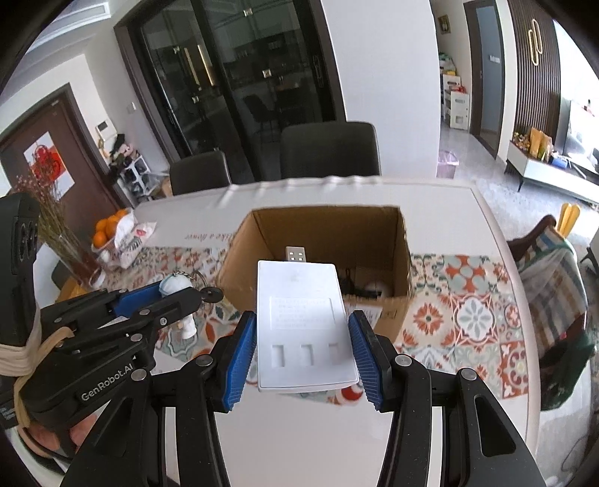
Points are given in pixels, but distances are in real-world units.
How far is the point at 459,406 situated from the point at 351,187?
0.619 metres

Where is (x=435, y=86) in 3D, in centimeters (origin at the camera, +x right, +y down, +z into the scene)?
(75.6, -98.2, 88.1)

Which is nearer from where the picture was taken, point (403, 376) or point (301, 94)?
point (403, 376)

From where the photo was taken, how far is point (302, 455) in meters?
0.237

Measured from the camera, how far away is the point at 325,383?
0.314ft

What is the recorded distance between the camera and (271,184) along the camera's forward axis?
0.713 m

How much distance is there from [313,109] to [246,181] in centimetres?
92.0

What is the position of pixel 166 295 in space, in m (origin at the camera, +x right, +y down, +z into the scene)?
(-0.100, 0.027, 0.146)

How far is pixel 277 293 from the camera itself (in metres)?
0.121

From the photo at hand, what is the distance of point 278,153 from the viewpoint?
64.33 inches

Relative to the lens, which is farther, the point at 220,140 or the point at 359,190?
the point at 220,140

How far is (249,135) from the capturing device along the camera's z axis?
1535 millimetres

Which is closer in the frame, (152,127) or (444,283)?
(444,283)

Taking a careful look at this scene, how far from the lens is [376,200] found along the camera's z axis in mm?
556

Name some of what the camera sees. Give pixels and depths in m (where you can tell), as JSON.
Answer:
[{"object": "figurine", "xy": [176, 287], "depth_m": 0.148}, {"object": "white bag", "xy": [131, 240], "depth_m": 0.630}, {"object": "flat white USB adapter", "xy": [303, 322], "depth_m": 0.113}, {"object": "glass vase", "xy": [75, 255]}, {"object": "box", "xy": [406, 255], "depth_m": 0.243}]

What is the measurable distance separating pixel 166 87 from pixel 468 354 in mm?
2335

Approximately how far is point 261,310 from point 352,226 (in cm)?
25.6

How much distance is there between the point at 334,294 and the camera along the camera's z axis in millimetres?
127
